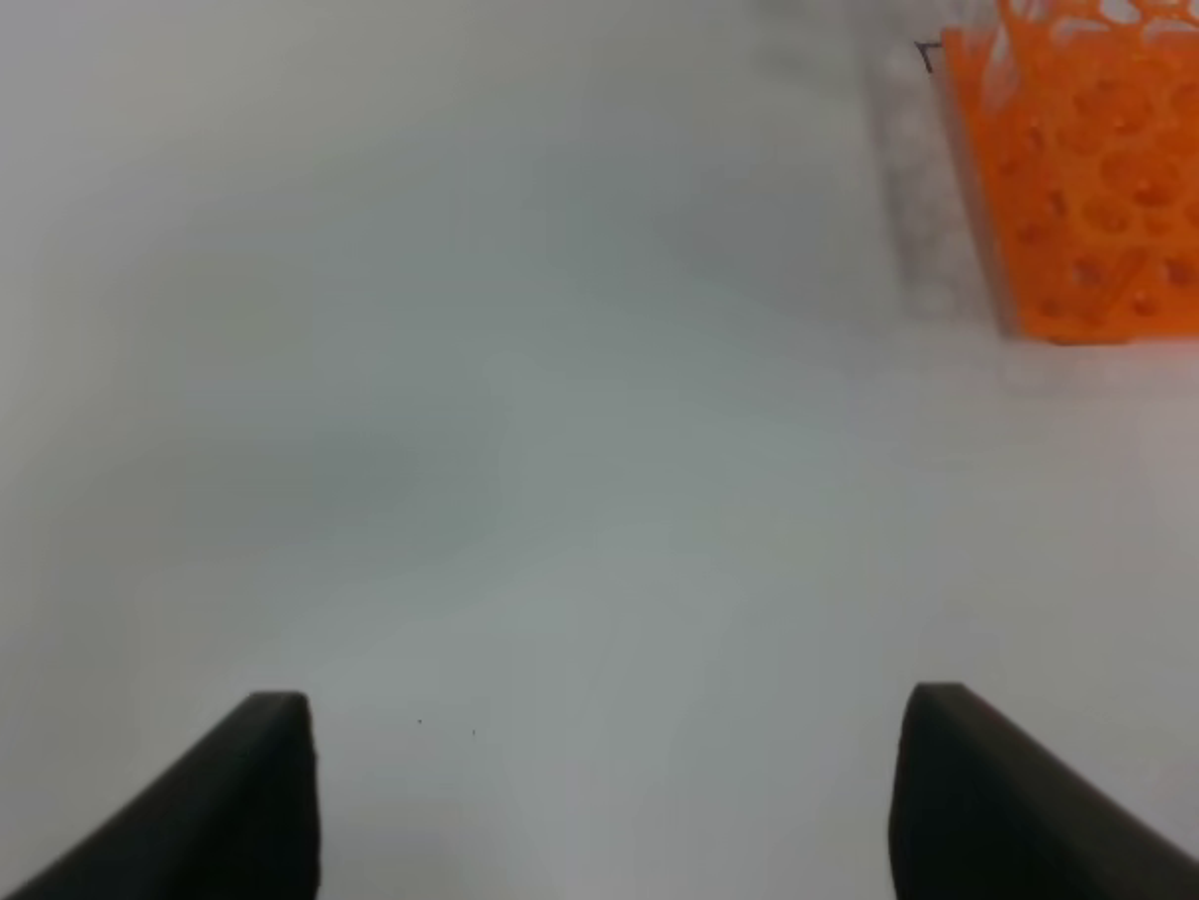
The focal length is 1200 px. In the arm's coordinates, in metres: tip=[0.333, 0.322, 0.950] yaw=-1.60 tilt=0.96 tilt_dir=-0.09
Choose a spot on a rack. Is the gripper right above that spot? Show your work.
Rack: at (1091, 179)
Going straight down, the gripper lands: below the picture
Error right in the picture ≈ 0.196 m
Error up in the picture ≈ 0.277 m
Picture right, in the arm's axes = (cos(yaw), sin(yaw)) = (cos(-1.60), sin(-1.60)) = (-0.029, -1.000)
Picture up, in the arm's axes = (-sin(yaw), cos(yaw)) = (1.000, -0.029)
Move = error right × picture right + error up × picture up = 0.196 × (-0.029, -1.000) + 0.277 × (1.000, -0.029) = (0.271, -0.204) m
New position = tip + move = (0.333, 0.322) + (0.271, -0.204) = (0.604, 0.118) m
Distance to move = √(0.271² + (-0.204)²) = 0.339 m
Lined up (within 0.02 m)? 0.339 ≥ 0.02, so no
